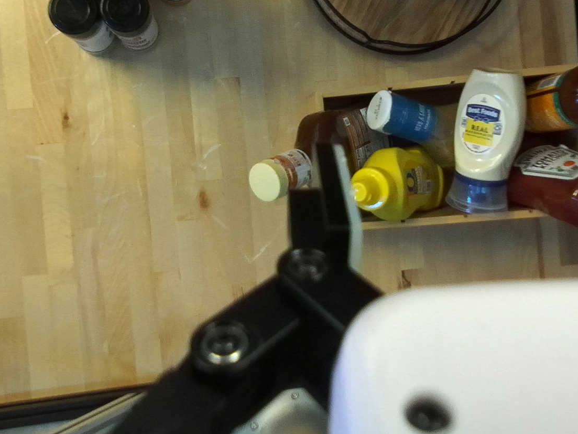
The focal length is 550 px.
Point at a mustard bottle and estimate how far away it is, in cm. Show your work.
Pixel: (397, 187)
Edge pixels: (397, 147), (399, 219)
Apparent size = sqrt((399 - 397)^2 + (219 - 147)^2) = 72 px
Actual size: about 7.0 cm
Distance from the camera = focal length * actual size / apparent size = 550 * 7.0 / 72 = 53.5 cm
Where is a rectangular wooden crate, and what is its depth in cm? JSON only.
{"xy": [436, 92], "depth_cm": 57.0}
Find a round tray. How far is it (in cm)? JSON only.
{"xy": [401, 9], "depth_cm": 61.5}
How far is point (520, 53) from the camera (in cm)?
65.7
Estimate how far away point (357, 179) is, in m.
0.506
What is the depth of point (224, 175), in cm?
62.1
